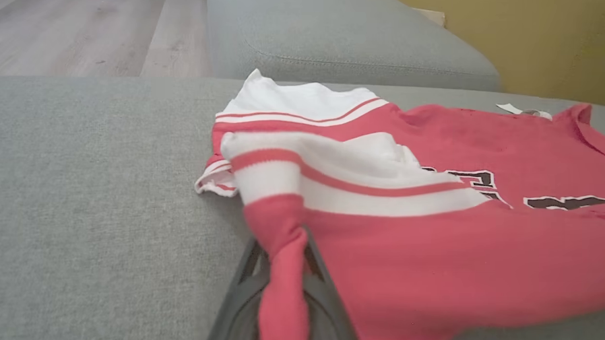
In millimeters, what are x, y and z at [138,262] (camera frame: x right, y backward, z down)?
(-83, -157, 46)

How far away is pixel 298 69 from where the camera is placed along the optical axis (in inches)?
22.56

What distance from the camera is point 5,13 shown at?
1435mm

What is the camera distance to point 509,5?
0.769 metres

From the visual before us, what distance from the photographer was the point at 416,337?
12.0cm

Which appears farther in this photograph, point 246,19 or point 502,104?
point 246,19

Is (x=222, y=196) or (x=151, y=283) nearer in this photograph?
(x=151, y=283)

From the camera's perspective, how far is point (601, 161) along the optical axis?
31.7 cm

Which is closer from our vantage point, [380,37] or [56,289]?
[56,289]

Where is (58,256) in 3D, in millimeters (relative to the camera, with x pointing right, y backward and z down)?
(-122, -152, 43)

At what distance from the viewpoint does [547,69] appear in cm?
68.7

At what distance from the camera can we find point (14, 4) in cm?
155.2

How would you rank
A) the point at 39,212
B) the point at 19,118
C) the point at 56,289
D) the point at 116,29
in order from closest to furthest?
the point at 56,289
the point at 39,212
the point at 19,118
the point at 116,29

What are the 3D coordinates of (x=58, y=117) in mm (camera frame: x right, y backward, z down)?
(-194, -252, -43)

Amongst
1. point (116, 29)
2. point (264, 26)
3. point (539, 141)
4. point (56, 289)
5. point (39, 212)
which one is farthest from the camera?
point (116, 29)

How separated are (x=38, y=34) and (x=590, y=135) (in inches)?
69.03

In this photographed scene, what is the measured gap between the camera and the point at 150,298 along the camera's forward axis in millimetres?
144

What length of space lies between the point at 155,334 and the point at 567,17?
83.6cm

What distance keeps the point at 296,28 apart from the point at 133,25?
1.273m

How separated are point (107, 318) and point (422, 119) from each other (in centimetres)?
28.5

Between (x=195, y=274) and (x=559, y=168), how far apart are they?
30.6 centimetres

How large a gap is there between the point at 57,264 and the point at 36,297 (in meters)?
0.019

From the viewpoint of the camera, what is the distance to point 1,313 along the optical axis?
0.413 feet
